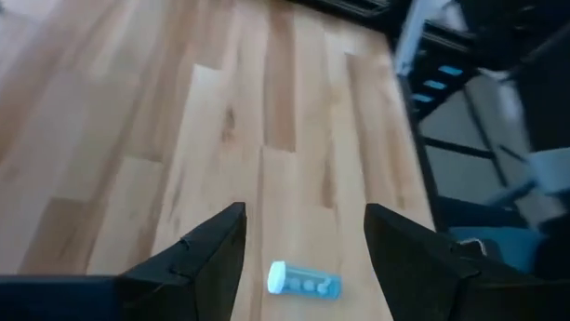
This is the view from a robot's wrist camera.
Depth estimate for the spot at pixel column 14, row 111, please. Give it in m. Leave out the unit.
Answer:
0.271
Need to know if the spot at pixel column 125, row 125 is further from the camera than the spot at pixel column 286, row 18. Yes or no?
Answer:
no
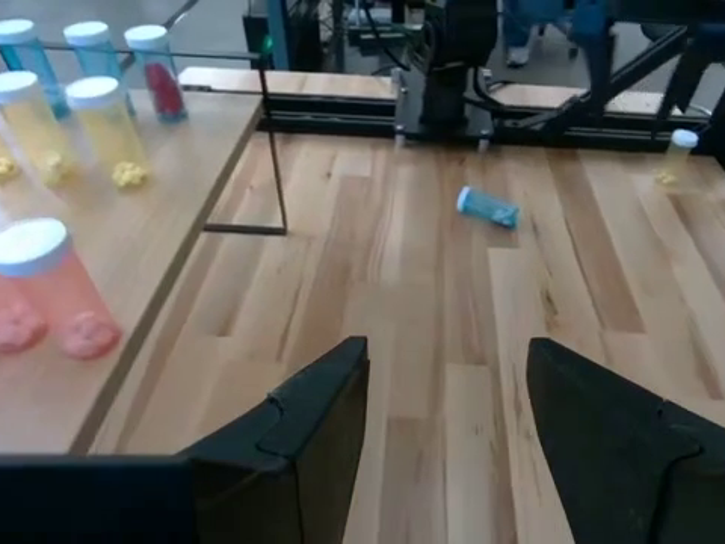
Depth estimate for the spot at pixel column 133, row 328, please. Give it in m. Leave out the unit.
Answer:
0.241
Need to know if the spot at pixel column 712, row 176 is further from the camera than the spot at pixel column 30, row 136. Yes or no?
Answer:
yes
